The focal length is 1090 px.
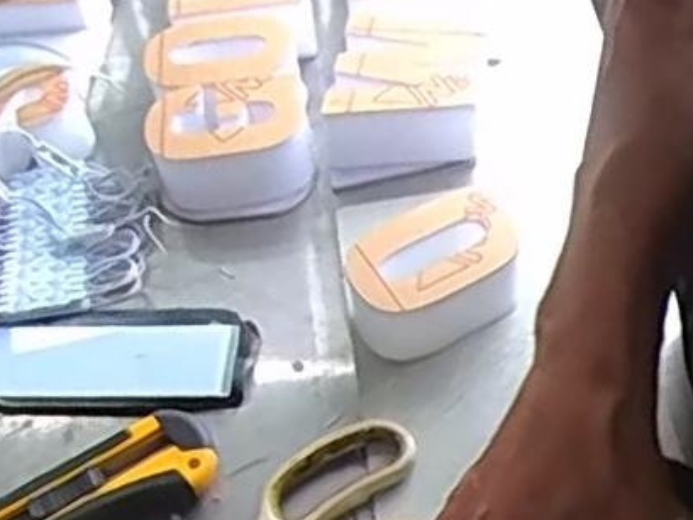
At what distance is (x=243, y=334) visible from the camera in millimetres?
541

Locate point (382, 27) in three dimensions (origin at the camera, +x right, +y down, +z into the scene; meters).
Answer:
(0.021, -0.133, 0.619)

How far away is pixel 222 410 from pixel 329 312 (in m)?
0.077

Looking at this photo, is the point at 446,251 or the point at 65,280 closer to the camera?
the point at 446,251

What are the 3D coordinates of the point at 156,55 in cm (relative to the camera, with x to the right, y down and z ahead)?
(-10.8, -11.8, 62.7)

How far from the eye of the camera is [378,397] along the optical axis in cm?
51.5

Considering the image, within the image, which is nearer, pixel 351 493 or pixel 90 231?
pixel 351 493

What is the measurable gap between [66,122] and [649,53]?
0.371m

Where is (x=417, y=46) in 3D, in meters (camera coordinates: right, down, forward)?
(0.040, -0.121, 0.612)

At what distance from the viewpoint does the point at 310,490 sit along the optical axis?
1.627ft

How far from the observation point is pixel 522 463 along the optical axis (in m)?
0.356

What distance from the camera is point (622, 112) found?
0.371 metres

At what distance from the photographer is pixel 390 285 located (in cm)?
50.1

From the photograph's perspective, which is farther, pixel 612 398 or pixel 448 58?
pixel 448 58

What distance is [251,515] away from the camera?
482 millimetres

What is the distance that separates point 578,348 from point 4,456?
0.288m

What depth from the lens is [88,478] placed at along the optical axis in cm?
48.7

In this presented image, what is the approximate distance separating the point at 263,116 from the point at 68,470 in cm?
21.2

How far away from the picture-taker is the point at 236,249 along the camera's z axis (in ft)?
1.941

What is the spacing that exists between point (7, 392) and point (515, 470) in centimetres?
28.1

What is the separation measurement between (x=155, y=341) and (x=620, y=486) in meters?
0.271

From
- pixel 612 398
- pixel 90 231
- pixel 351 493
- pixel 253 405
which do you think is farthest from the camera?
pixel 90 231

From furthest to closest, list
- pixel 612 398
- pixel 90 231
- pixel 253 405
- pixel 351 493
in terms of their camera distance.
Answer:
pixel 90 231 > pixel 253 405 > pixel 351 493 > pixel 612 398
